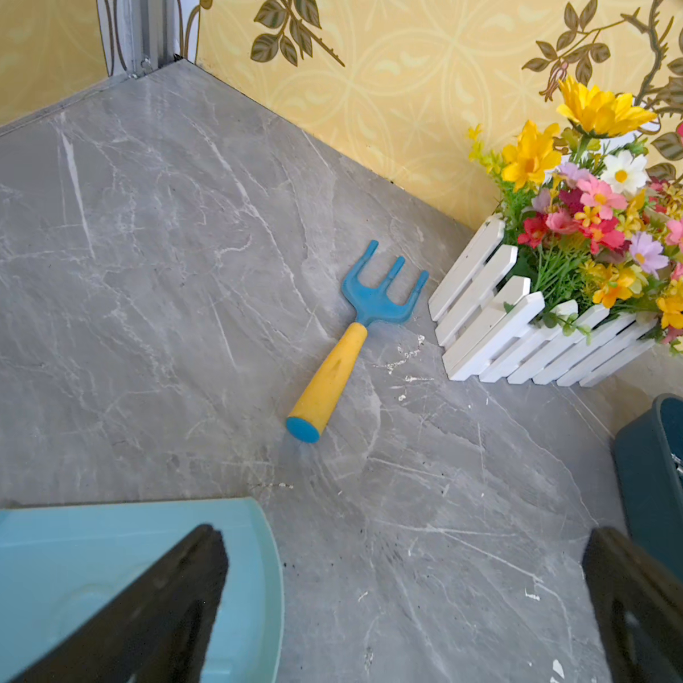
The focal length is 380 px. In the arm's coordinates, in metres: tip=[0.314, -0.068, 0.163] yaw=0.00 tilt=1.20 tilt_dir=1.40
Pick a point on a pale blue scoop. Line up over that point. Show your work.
Pale blue scoop: pixel (28, 592)
Spot straight below the gripper: (284, 610)
Offset right in the picture ~ -0.113 m
Offset up in the picture ~ 0.003 m
Picture right, in the arm's axes = (cos(yaw), sin(yaw)) = (cos(0.00), sin(0.00)) = (1.000, 0.000)
Picture up, in the arm's axes = (-sin(yaw), cos(yaw)) = (0.000, 1.000)
Move = offset right * picture right + offset up * picture up = -0.113 * (1.000, 0.000) + 0.003 * (0.000, 1.000) = (-0.113, 0.003) m
Goal = tip + move = (0.314, -0.068) + (-0.113, 0.003) = (0.201, -0.065) m
Distance to move = sqrt((-0.113)**2 + 0.003**2) = 0.113 m
Lined up before moving (within 0.02 m)? 0.113 >= 0.02, so no
